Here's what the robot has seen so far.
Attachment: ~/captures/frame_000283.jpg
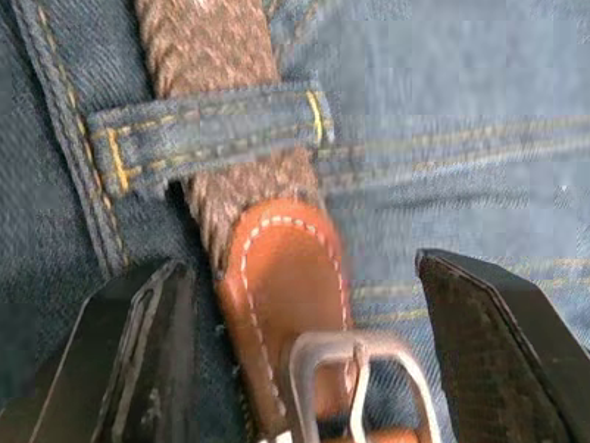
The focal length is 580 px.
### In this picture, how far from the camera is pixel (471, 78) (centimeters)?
About 15.5 cm.

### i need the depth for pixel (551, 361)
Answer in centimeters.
About 6.6 cm.

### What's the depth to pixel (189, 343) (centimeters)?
About 9.3 cm.

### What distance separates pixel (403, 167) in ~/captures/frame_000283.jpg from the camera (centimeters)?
About 13.6 cm.

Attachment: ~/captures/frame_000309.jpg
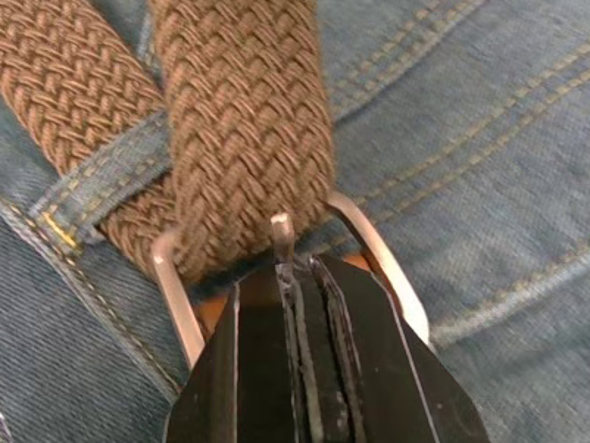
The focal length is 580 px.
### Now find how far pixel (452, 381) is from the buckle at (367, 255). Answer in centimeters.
About 3.0 cm.

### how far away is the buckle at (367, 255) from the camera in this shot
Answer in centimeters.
About 9.2 cm.

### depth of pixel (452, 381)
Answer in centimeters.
About 6.5 cm.

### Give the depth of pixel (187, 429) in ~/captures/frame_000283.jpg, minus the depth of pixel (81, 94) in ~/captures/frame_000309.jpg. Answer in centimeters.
-2.0 cm.

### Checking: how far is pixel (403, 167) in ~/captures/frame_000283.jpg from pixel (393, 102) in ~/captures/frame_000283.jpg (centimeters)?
About 1.5 cm.

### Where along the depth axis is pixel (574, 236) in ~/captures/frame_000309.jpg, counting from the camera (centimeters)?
About 10.7 cm.

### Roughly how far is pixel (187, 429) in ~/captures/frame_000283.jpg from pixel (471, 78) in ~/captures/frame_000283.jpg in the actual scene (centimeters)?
About 11.5 cm.

